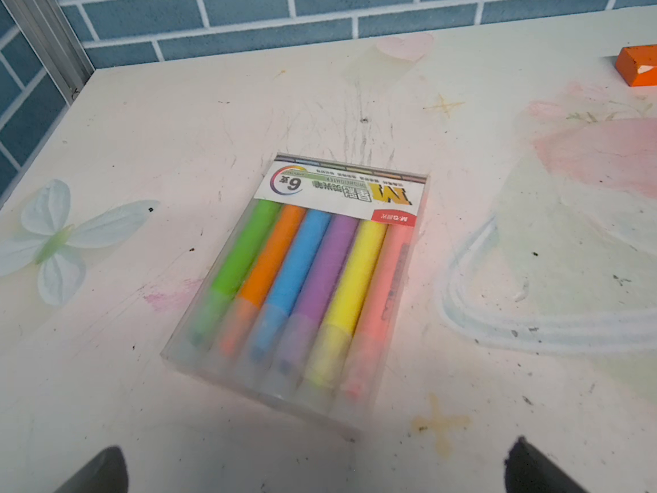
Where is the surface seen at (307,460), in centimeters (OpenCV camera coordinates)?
(-0.9, 8.4, 16.7)

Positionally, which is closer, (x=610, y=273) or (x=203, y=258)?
(x=610, y=273)

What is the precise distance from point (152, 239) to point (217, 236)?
45 millimetres

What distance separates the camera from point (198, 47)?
1.367 ft

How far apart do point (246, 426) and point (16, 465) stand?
109 mm

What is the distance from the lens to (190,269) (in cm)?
23.1

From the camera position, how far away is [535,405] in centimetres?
16.9

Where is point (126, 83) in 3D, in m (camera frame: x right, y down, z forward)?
(-0.201, -0.152, 0.370)

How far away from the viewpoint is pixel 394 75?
12.81 inches

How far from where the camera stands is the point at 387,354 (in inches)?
7.42

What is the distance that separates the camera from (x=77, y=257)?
24.8 cm

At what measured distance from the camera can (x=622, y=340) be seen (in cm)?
18.1

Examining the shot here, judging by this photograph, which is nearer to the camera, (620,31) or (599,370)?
(599,370)

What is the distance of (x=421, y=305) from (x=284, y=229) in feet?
0.276

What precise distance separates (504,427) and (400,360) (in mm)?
49

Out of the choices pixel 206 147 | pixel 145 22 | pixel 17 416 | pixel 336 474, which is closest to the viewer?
pixel 336 474

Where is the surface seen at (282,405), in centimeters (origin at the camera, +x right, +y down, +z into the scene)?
(-2.0, 6.6, 17.3)

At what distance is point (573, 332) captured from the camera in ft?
0.610

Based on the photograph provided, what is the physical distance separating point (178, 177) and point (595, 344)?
0.269 m

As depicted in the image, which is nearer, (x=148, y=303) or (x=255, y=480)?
(x=255, y=480)

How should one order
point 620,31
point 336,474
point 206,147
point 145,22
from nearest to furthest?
point 336,474, point 206,147, point 620,31, point 145,22

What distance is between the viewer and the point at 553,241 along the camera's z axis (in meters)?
0.215

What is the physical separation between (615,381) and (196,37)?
44.7cm
